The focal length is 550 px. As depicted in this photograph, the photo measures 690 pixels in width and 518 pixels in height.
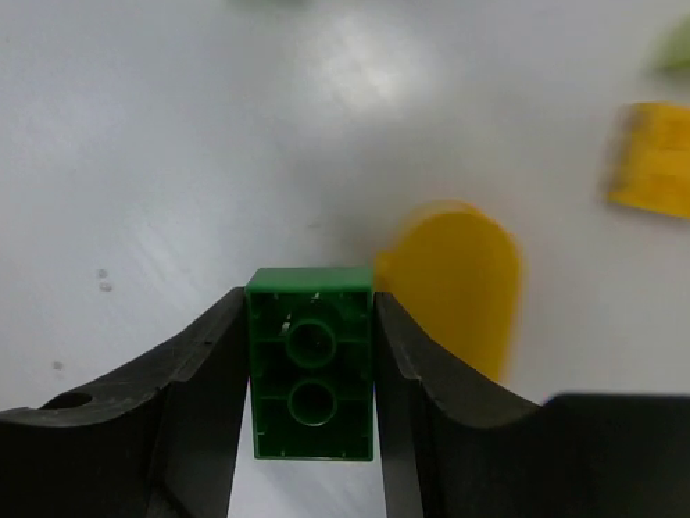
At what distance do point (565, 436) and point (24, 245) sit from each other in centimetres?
21.4

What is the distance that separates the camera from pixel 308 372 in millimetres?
136

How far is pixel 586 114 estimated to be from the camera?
0.18m

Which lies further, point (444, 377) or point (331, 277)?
point (331, 277)

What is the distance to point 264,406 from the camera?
136 mm

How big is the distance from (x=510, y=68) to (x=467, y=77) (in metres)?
0.01

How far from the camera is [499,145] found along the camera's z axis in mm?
183

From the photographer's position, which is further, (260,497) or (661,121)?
(260,497)

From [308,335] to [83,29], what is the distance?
13.7cm

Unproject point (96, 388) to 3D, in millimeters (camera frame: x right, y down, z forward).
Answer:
(-37, 19, 81)

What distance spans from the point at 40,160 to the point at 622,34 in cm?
20.5

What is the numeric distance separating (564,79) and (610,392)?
11.1 centimetres

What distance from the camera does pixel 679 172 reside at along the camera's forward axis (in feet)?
0.54

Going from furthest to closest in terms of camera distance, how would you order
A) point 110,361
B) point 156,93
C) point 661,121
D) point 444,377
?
point 110,361, point 156,93, point 661,121, point 444,377

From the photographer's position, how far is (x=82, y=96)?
0.19 metres

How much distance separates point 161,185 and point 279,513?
0.14m

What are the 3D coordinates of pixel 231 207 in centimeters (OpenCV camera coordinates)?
(-4.1, -1.8, 19.3)

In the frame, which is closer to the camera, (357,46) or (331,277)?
(331,277)

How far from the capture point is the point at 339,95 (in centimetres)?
18.3

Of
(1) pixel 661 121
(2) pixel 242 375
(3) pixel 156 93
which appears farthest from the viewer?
(3) pixel 156 93

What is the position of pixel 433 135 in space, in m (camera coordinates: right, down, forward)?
(0.030, -0.042, 0.184)

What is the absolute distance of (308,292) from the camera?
0.13 m

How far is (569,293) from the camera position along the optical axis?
0.631 ft
